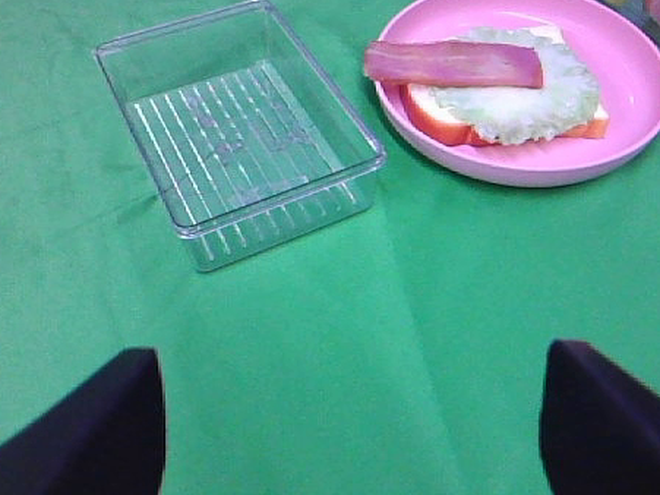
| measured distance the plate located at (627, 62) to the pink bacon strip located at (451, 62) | 0.140 metres. |
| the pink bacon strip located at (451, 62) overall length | 0.124 metres. |
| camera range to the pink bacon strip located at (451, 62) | 0.510 metres. |
